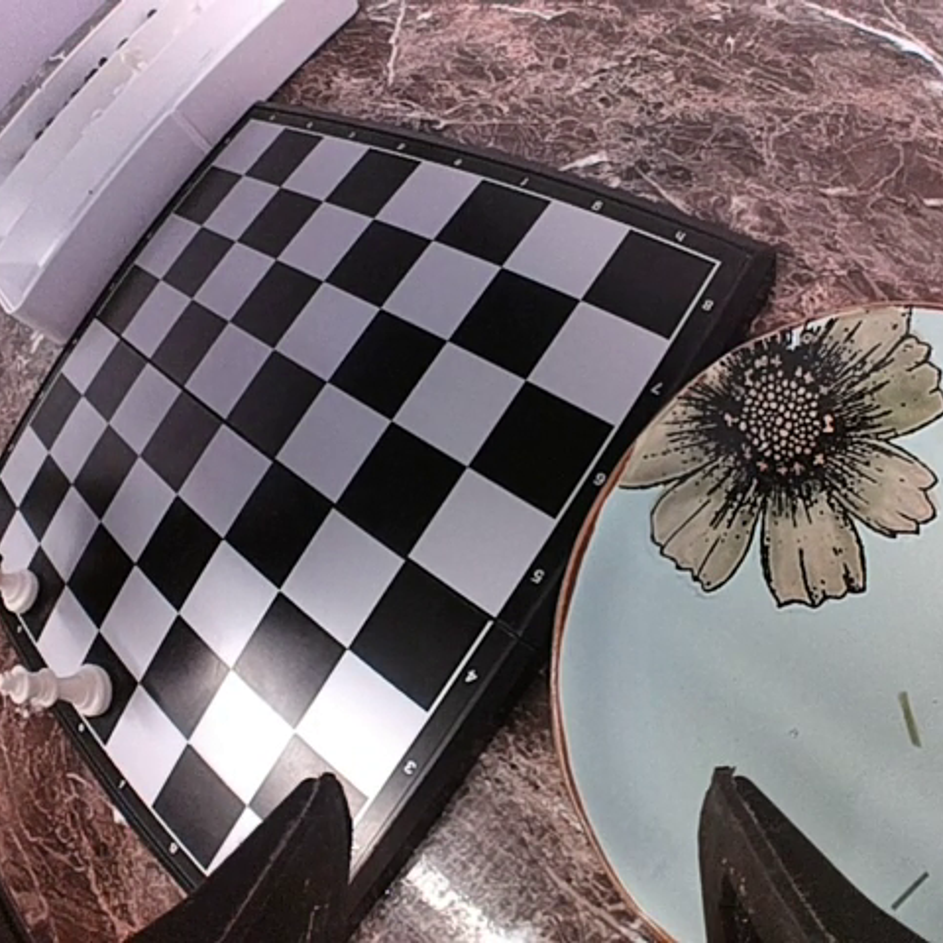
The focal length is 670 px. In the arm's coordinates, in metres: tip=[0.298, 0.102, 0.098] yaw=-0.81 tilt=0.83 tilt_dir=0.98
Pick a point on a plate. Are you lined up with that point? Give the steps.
Plate: at (865, 580)
Where the gripper would land if lowered straight down: (593, 773)
Offset right in the picture ~ 0.075 m
Offset up in the picture ~ 0.046 m
Picture right, in the arm's axes = (cos(yaw), sin(yaw)) = (cos(-0.81), sin(-0.81)) = (0.689, -0.724)
Picture up, in the arm's axes = (-sin(yaw), cos(yaw)) = (0.724, 0.689)
Move = offset right * picture right + offset up * picture up = 0.075 * (0.689, -0.724) + 0.046 * (0.724, 0.689) = (0.085, -0.023) m
New position = tip + move = (0.298, 0.102) + (0.085, -0.023) = (0.383, 0.079) m
Length of the move = sqrt(0.085**2 + (-0.023)**2) = 0.088 m
Lined up (within 0.02 m)? 0.088 >= 0.02, so no
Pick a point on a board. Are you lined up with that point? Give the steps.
Board: at (293, 490)
Where the gripper would land if lowered straight down: (593, 773)
Offset right in the picture ~ -0.095 m
Offset up in the picture ~ 0.085 m
Picture right, in the arm's axes = (cos(yaw), sin(yaw)) = (cos(-0.81), sin(-0.81)) = (0.689, -0.724)
Picture up, in the arm's axes = (-sin(yaw), cos(yaw)) = (0.724, 0.689)
Move = offset right * picture right + offset up * picture up = -0.095 * (0.689, -0.724) + 0.085 * (0.724, 0.689) = (-0.004, 0.127) m
New position = tip + move = (0.298, 0.102) + (-0.004, 0.127) = (0.294, 0.229) m
Length of the move = sqrt((-0.004)**2 + 0.127**2) = 0.127 m
Lined up (within 0.02 m)? 0.127 >= 0.02, so no
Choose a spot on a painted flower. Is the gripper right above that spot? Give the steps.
Painted flower: at (778, 443)
Where the gripper would land if lowered straight down: (593, 773)
Offset right in the picture ~ 0.055 m
Offset up in the picture ~ 0.087 m
Picture right, in the arm's axes = (cos(yaw), sin(yaw)) = (cos(-0.81), sin(-0.81)) = (0.689, -0.724)
Picture up, in the arm's axes = (-sin(yaw), cos(yaw)) = (0.724, 0.689)
Move = offset right * picture right + offset up * picture up = 0.055 * (0.689, -0.724) + 0.087 * (0.724, 0.689) = (0.101, 0.020) m
New position = tip + move = (0.298, 0.102) + (0.101, 0.020) = (0.399, 0.122) m
Length of the move = sqrt(0.101**2 + 0.020**2) = 0.103 m
Lined up (within 0.02 m)? 0.103 >= 0.02, so no
